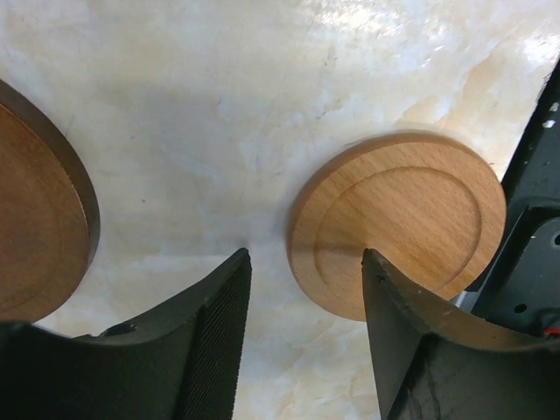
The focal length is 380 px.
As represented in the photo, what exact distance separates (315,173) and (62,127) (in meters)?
0.09

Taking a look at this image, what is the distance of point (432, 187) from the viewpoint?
13.9 cm

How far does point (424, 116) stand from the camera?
13.1cm

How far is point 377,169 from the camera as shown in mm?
133

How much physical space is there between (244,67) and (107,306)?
0.12 metres

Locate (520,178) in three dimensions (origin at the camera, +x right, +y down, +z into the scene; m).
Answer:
(0.096, -0.013, 0.144)

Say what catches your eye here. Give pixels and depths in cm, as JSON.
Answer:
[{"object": "tan wood coaster", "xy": [402, 218], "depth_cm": 14.6}]

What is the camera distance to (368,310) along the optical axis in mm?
129

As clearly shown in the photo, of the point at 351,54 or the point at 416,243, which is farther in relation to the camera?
the point at 416,243

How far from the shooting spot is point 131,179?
0.14 meters

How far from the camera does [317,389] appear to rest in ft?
0.67

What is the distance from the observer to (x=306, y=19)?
0.11m

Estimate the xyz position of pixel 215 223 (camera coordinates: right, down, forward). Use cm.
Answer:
(-2.5, 0.5, 14.8)

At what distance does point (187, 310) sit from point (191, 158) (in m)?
0.06

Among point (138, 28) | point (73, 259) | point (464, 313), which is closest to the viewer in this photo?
point (464, 313)

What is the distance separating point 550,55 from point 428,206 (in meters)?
0.07

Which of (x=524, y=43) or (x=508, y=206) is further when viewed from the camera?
(x=508, y=206)

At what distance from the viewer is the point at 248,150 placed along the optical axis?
134 mm
